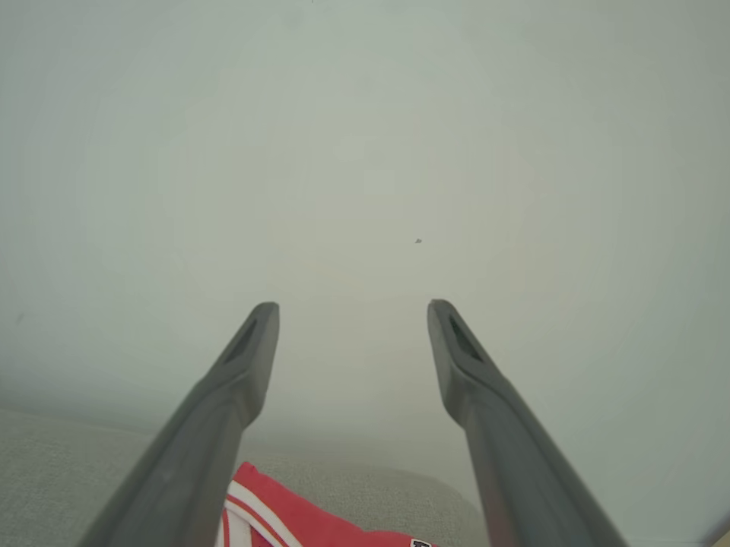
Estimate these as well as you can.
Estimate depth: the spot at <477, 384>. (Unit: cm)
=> The depth is 8.0 centimeters.
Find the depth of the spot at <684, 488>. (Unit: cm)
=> That's 59.2 centimeters.
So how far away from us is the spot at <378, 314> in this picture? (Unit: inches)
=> It's 16.5 inches away.
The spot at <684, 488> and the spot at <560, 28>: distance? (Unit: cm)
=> 74.3 centimeters or so.
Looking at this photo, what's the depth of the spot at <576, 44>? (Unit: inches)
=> About 14.0 inches from the camera.
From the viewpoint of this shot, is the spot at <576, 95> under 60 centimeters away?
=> Yes
